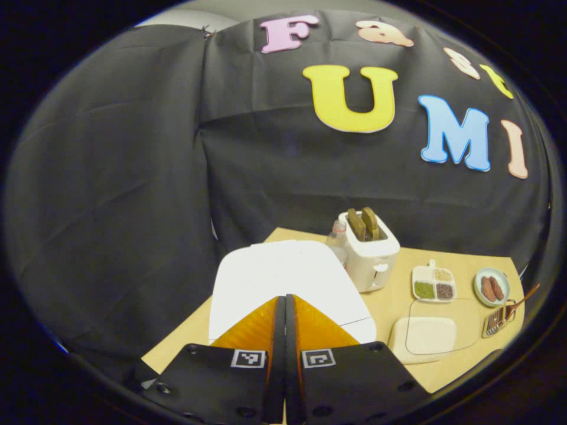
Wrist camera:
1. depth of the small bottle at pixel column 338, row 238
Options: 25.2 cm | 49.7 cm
49.7 cm
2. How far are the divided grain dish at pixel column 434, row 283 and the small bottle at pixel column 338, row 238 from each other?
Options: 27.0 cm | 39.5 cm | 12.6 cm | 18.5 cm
39.5 cm
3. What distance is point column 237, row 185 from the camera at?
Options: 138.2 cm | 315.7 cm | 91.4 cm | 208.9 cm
91.4 cm
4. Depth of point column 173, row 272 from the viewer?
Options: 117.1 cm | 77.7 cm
77.7 cm
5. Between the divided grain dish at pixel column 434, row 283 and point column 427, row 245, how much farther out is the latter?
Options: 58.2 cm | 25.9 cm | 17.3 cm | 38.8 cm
25.9 cm
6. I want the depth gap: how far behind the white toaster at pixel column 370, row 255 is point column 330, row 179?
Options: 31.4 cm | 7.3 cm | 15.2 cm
31.4 cm
